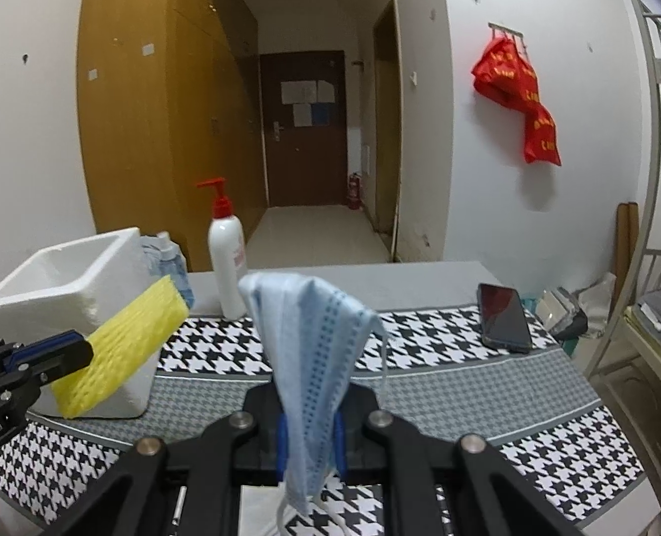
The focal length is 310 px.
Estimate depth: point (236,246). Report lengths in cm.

39.4 cm

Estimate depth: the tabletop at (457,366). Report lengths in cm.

33.2 cm

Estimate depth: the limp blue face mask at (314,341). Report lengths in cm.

8.8 cm

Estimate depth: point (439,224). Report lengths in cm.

142.1 cm

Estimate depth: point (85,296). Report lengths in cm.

18.9 cm

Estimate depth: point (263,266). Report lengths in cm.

233.7 cm

